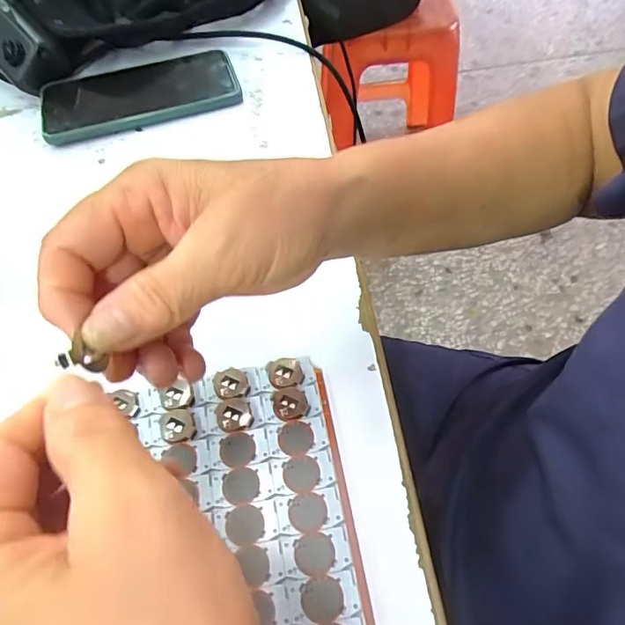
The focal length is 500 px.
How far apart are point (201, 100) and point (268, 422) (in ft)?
0.91

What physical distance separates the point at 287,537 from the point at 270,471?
0.03m

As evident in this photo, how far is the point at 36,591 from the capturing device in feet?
0.35

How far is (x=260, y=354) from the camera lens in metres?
0.28

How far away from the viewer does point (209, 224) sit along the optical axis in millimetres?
173

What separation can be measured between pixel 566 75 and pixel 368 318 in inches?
72.51

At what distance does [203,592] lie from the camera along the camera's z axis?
114mm

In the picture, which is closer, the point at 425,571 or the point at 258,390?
the point at 425,571

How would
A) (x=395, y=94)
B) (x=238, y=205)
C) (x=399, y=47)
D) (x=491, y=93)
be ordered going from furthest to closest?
(x=491, y=93) > (x=395, y=94) > (x=399, y=47) > (x=238, y=205)

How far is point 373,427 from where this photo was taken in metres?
0.26

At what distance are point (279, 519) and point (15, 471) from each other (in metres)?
0.13

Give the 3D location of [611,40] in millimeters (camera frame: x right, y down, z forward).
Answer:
(1088, -989, 1811)

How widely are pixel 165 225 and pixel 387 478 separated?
15.8 centimetres

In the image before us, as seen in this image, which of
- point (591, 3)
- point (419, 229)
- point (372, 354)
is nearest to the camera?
point (419, 229)

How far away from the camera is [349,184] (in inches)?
7.92

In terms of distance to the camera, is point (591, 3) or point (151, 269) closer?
point (151, 269)

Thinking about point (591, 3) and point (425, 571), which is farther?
point (591, 3)

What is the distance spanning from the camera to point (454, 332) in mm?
1150

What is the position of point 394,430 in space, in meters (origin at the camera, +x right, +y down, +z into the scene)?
(0.043, 0.061, 0.257)

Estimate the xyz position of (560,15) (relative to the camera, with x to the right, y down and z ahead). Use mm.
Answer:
(947, -1135, 1901)

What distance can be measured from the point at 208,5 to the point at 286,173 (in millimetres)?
359

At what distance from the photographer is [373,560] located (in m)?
0.23

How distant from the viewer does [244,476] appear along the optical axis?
0.25 m
